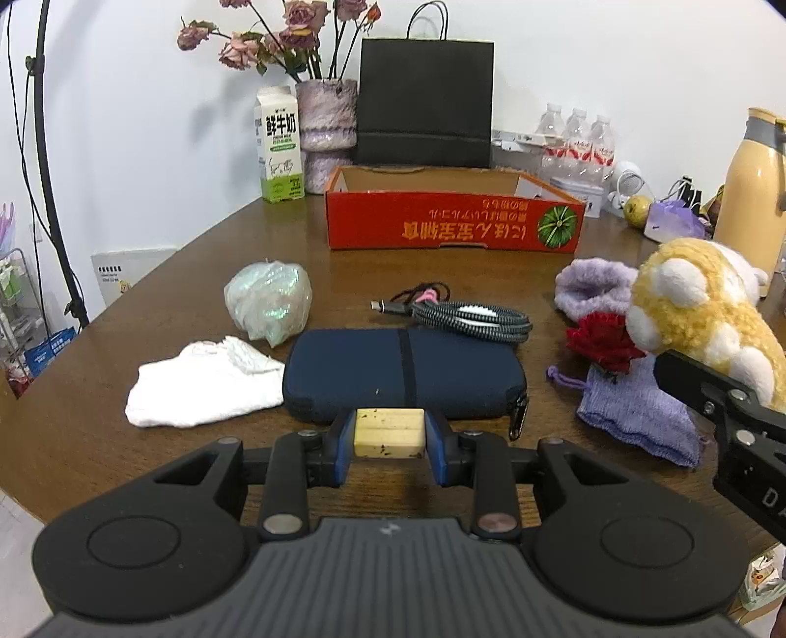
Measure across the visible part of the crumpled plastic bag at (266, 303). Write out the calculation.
Actual size ≈ 6.2 cm
Edges: (232, 320), (310, 282)
Size in the image = √((310 − 232)² + (320 − 282)²) = 87 px
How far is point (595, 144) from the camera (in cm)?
64.6
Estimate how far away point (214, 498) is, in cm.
6.4
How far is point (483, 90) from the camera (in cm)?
56.0
